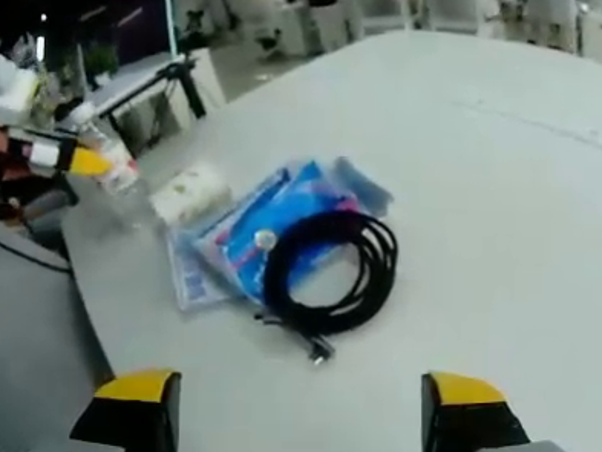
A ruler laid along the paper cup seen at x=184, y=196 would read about 3.3 inches.
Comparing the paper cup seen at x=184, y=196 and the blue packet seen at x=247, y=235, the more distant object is the paper cup.
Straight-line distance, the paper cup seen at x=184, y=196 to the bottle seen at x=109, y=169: 3.9 inches.
